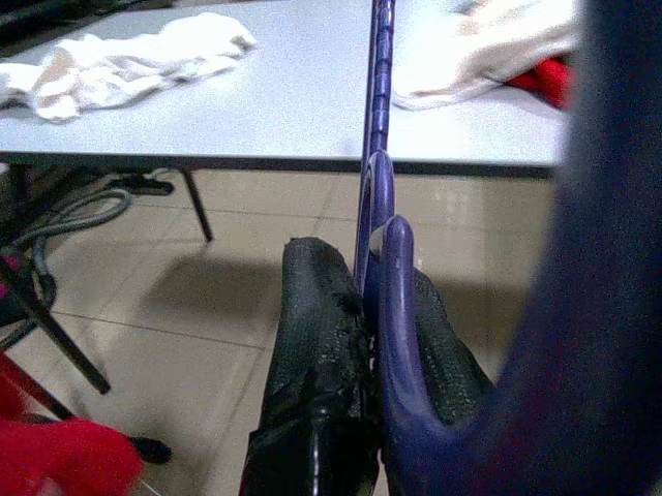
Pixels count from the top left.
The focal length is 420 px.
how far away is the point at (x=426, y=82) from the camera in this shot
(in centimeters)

Close to 39.4 centimeters.

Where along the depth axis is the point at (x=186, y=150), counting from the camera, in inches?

Around 14.7 inches.

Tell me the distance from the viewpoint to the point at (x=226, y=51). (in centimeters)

It's 56.4 centimeters away.

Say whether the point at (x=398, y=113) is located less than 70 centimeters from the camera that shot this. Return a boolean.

True

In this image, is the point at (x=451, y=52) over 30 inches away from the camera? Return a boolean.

False

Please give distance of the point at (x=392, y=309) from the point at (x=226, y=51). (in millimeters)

Just about 587 millimeters.

